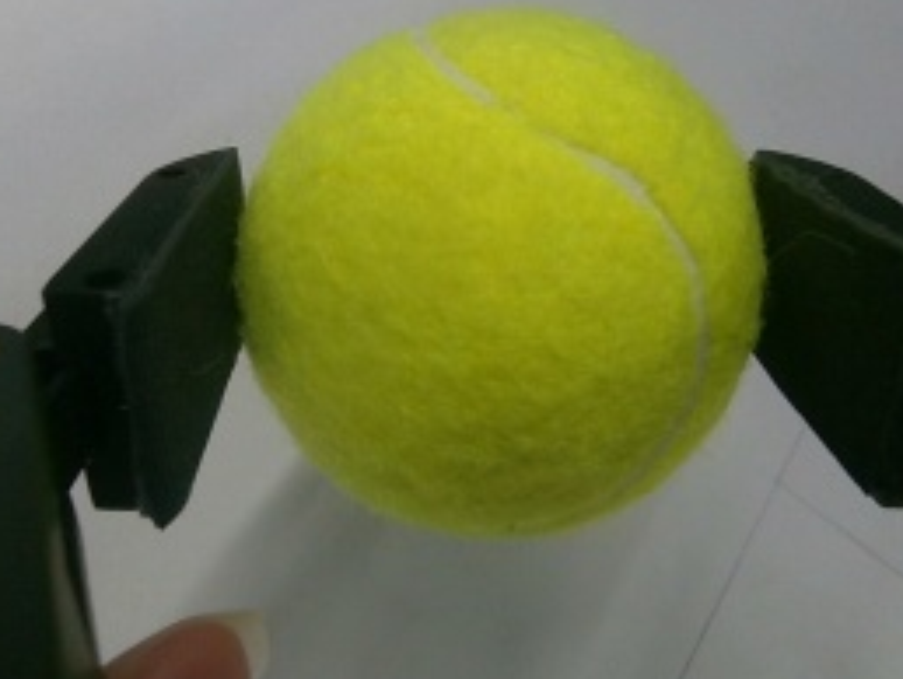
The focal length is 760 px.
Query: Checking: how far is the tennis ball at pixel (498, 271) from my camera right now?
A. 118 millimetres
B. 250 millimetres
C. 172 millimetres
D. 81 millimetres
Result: D
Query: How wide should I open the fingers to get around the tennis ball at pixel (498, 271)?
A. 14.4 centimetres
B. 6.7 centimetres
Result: B
